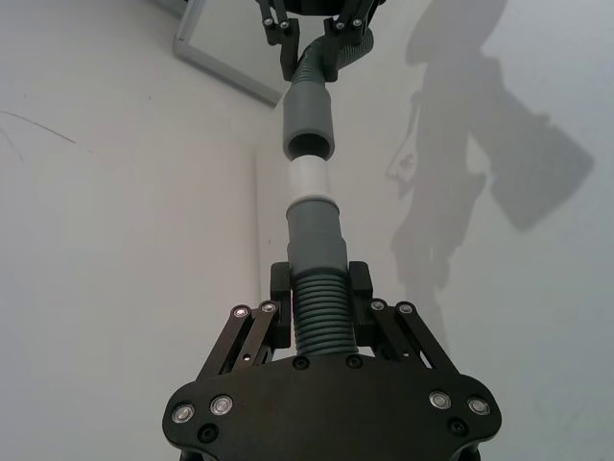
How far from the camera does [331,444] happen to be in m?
0.08

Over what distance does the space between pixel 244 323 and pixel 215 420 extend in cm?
4.5

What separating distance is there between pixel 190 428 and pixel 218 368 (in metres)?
0.03

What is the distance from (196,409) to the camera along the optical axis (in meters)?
0.09

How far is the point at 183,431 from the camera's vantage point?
8.7 centimetres

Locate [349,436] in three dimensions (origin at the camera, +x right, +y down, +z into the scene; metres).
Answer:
(0.010, 0.046, 0.084)

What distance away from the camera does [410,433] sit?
0.279 feet

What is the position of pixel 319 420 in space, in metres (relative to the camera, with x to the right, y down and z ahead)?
(0.003, 0.044, 0.088)

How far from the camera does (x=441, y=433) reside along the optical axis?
0.09 m

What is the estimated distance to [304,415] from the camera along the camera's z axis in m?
0.09

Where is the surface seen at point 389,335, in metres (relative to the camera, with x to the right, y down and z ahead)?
(0.028, 0.034, 0.125)

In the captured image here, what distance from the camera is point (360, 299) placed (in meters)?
0.14

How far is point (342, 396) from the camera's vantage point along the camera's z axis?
3.65 inches

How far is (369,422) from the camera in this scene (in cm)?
8.7
